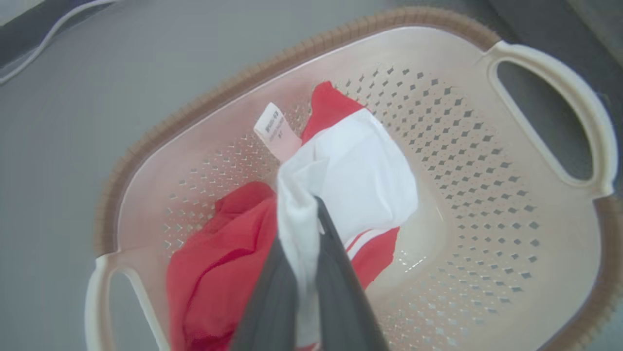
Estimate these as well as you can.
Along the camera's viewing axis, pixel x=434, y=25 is 165 mm out.
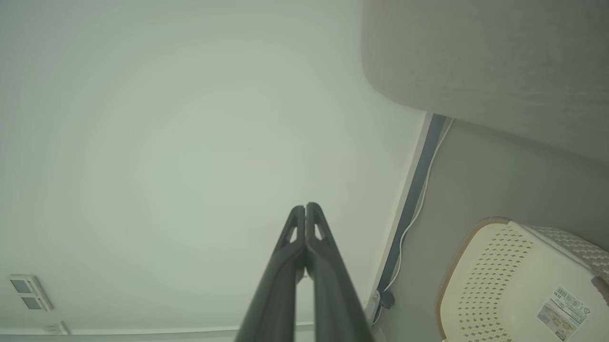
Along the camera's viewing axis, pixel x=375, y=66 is 382 mm out.
